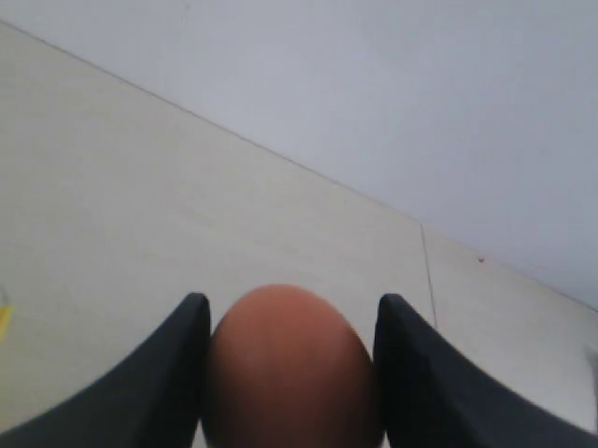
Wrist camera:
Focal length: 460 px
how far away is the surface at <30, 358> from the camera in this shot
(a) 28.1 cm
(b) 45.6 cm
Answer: a
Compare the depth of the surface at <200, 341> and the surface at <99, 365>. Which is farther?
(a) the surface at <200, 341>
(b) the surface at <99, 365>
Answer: b
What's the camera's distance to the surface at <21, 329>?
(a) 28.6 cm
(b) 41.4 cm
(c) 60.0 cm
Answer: a
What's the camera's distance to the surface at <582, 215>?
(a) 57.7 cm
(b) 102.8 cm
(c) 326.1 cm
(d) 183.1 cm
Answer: a
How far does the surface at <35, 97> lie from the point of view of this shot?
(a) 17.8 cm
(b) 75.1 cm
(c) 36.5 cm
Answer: c
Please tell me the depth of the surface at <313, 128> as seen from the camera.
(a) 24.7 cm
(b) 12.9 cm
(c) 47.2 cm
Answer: c
